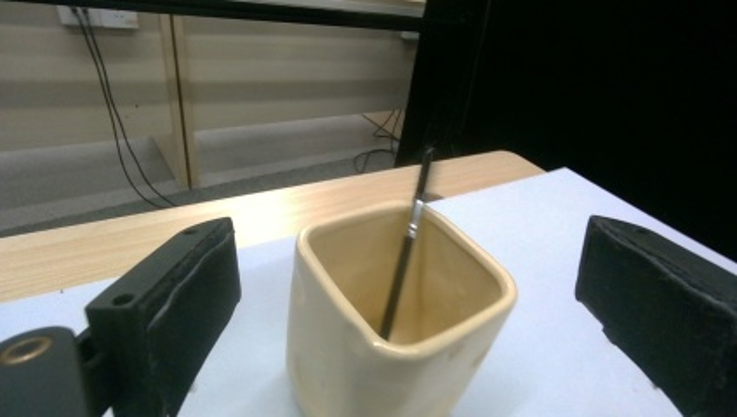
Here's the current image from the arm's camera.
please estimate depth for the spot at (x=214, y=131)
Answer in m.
Depth: 1.446 m.
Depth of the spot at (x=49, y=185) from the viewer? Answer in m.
About 1.195 m from the camera.
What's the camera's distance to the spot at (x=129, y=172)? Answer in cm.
I'd say 128.3 cm.
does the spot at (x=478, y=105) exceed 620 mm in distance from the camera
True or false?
true
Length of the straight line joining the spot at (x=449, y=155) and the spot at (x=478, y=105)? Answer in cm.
Just about 23.3 cm.
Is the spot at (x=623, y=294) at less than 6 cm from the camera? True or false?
false
